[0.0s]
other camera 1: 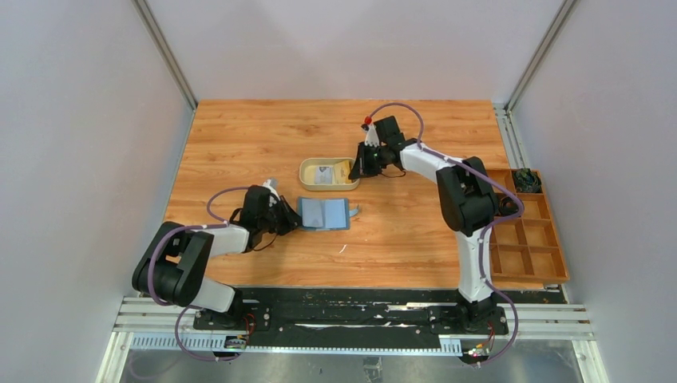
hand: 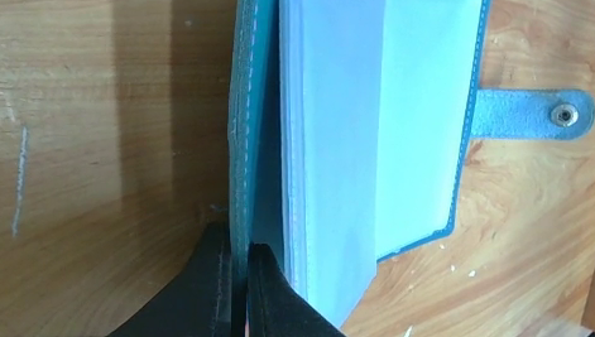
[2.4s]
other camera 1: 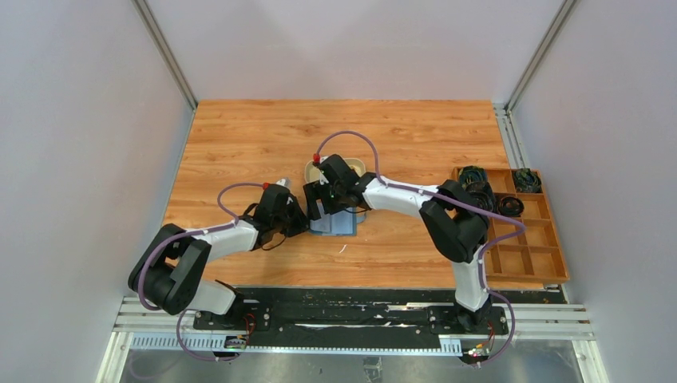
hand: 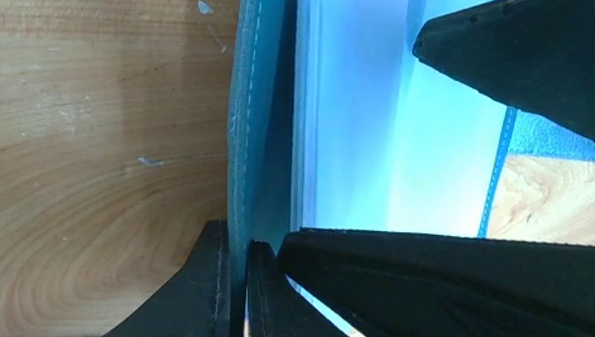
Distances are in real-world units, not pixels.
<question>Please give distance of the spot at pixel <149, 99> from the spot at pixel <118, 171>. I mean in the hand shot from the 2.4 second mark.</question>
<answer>Around 1.9cm.</answer>
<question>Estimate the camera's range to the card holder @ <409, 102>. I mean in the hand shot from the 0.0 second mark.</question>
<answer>Roughly 18.6cm.</answer>
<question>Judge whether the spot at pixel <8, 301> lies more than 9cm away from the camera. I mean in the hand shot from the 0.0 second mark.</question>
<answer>Yes</answer>
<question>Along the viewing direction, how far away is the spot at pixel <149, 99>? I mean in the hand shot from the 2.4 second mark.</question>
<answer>Its depth is about 12.9cm.</answer>
